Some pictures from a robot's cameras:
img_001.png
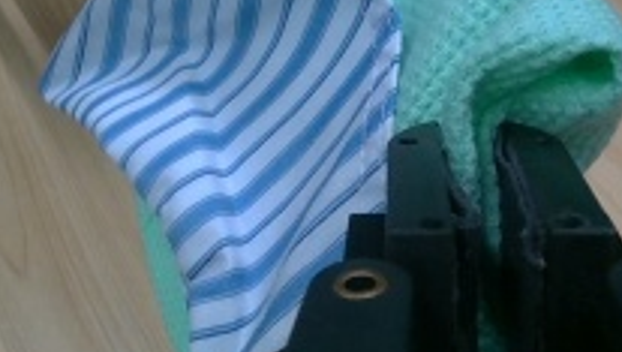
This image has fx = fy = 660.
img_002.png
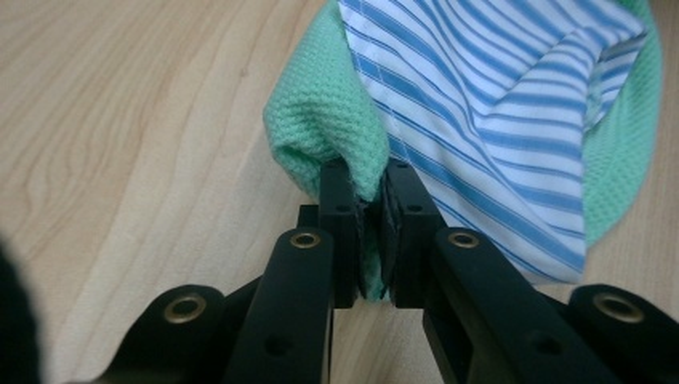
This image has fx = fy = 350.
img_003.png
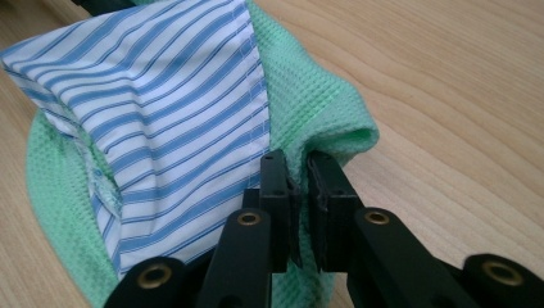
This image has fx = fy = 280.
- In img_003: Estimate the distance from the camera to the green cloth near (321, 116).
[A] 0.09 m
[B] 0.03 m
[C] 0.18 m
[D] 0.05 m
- [A] 0.09 m
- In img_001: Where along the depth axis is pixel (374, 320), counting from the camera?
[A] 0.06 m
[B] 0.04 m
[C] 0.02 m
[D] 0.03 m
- [A] 0.06 m
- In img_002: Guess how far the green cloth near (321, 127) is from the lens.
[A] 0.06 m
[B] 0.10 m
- [B] 0.10 m
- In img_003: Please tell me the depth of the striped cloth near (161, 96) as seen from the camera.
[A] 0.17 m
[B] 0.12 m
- [B] 0.12 m
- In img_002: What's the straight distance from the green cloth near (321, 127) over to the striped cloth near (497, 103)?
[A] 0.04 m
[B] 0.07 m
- [B] 0.07 m
